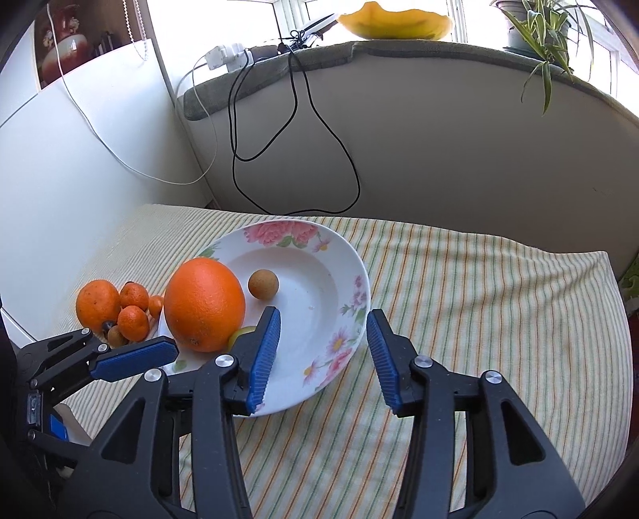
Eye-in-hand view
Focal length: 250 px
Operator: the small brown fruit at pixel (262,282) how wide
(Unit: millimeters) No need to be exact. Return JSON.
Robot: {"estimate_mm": 25}
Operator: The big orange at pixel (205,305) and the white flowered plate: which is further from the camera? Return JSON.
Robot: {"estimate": "white flowered plate"}
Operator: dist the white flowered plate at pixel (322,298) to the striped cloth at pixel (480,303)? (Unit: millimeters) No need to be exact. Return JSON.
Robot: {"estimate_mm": 128}
